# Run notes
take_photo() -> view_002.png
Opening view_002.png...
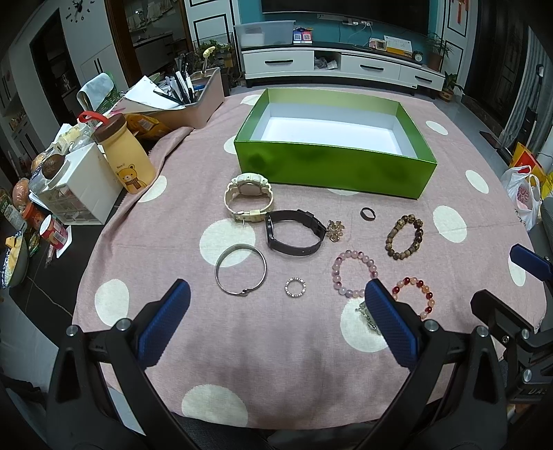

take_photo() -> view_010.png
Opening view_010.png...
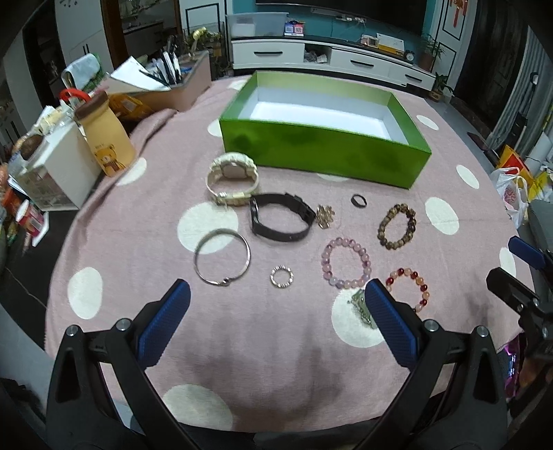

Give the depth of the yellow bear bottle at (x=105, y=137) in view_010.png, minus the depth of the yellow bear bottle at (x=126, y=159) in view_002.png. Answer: -48 mm
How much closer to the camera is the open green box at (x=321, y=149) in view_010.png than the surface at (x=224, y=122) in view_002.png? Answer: 193 mm
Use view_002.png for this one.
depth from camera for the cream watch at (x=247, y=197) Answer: Approximately 299 mm
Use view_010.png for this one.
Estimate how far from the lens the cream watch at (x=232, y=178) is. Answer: Approximately 274 mm
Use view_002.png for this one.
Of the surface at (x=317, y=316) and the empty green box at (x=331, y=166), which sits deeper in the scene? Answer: The empty green box at (x=331, y=166)
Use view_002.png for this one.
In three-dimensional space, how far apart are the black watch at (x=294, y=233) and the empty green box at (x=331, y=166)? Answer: Approximately 100 mm
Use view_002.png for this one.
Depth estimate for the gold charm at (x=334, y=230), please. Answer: Approximately 245 mm
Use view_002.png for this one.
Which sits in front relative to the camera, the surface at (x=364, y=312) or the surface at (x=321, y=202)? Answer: The surface at (x=364, y=312)
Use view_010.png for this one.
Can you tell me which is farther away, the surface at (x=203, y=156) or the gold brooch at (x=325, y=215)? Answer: The surface at (x=203, y=156)
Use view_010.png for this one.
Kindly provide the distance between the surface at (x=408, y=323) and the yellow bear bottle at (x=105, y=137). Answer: Approximately 395 mm
